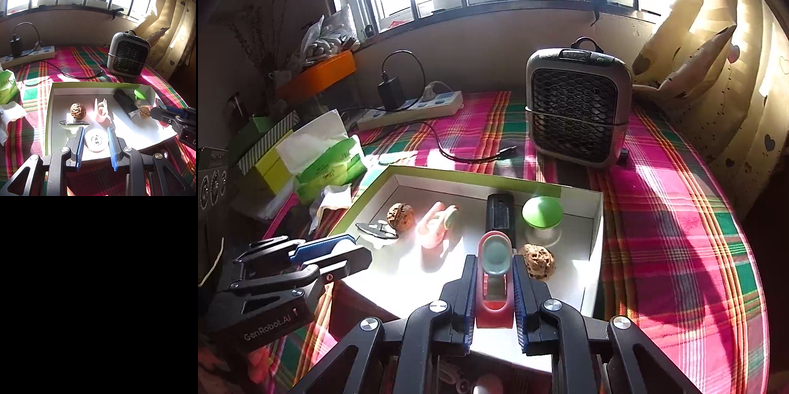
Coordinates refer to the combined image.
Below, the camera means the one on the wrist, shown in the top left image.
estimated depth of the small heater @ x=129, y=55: 26.2 cm
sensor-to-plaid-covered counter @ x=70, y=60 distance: 33.9 cm
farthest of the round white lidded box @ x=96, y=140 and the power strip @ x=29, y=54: the power strip
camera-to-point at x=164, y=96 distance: 29.8 cm
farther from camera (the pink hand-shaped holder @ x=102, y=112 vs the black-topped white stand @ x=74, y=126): the pink hand-shaped holder
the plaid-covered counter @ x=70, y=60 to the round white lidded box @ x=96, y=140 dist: 31.4 cm
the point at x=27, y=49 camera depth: 38.5 cm
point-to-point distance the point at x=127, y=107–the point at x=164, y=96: 19.6 cm
